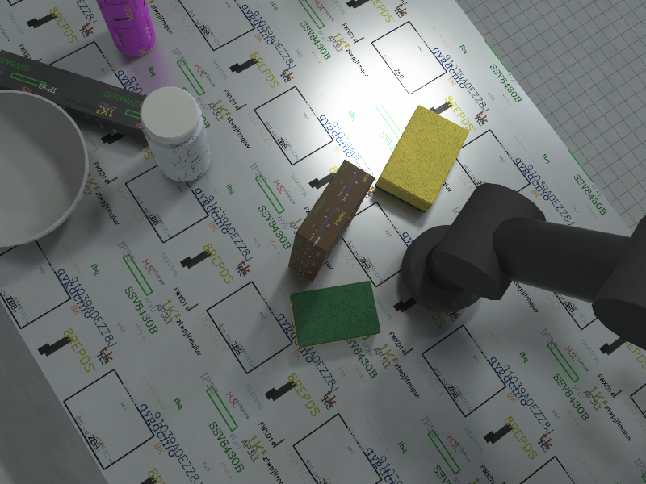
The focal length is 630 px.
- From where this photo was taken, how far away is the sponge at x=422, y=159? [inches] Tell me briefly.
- 30.6 in from the camera.
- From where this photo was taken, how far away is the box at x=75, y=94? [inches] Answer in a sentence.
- It's about 29.6 in away.
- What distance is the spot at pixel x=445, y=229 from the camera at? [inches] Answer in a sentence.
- I'd estimate 30.0 in.
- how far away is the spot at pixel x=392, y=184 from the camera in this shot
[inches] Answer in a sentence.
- The camera is 30.2 in from the spot at pixel x=392, y=184.
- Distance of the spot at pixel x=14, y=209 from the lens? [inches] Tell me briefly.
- Roughly 29.4 in from the viewpoint.
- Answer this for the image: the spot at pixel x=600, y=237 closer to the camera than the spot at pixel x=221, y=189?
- Yes.
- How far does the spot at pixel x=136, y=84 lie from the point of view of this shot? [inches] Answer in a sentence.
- Its depth is about 31.6 in.
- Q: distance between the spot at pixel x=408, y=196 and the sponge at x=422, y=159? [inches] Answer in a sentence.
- My estimate is 1.9 in.
